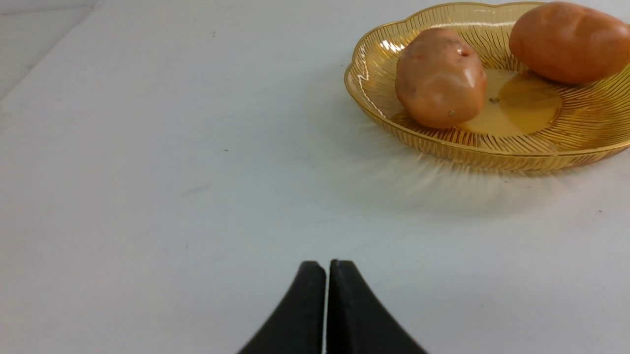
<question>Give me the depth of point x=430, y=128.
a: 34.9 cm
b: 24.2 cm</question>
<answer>a: 34.9 cm</answer>
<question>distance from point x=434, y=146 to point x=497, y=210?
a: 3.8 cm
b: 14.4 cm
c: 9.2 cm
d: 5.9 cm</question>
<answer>d: 5.9 cm</answer>
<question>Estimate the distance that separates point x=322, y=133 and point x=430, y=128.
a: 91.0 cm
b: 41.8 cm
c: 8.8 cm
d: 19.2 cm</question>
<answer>c: 8.8 cm</answer>
